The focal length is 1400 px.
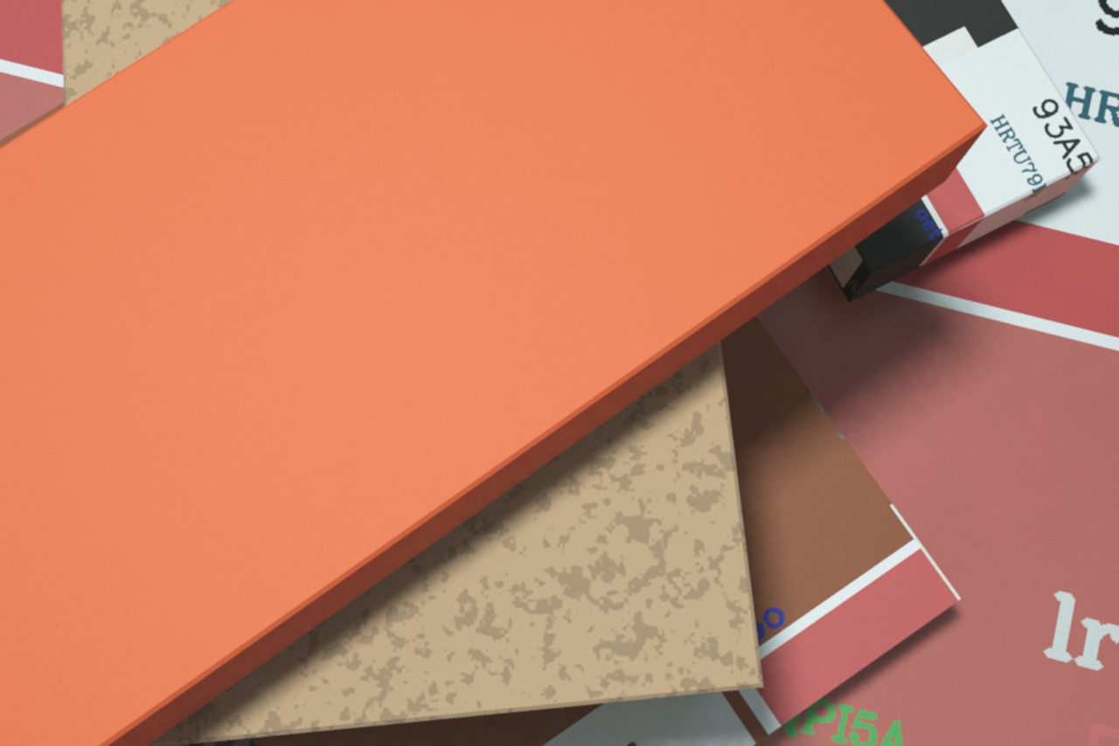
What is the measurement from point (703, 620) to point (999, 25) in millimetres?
202

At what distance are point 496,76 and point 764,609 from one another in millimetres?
161

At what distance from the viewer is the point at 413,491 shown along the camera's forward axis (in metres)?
0.243

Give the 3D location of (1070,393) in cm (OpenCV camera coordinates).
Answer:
(14.2, 0.6, 38.9)

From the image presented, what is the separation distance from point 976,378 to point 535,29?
18.8 cm

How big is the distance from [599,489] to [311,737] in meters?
0.121

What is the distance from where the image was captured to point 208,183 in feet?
0.838

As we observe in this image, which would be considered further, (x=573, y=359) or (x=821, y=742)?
(x=821, y=742)

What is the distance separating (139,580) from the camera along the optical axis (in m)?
0.240

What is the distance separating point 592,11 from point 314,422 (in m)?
0.093

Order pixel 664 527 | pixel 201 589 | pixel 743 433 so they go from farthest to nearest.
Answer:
pixel 743 433
pixel 664 527
pixel 201 589

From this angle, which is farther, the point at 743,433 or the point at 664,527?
the point at 743,433

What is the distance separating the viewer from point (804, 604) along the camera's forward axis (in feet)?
1.159

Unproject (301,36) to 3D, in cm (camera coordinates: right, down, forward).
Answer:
(-4.8, -6.3, 26.1)

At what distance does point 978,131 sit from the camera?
0.258 meters

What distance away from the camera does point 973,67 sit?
1.238 ft

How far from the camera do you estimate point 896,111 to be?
0.846 ft

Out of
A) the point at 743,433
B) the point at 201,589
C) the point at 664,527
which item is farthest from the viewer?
the point at 743,433

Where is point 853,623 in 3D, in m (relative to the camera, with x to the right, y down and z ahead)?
(0.074, 0.063, 0.352)

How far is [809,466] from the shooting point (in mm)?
361

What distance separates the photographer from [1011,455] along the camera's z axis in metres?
0.385

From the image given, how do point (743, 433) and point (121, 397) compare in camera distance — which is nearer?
point (121, 397)

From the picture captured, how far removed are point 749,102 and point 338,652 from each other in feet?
0.426
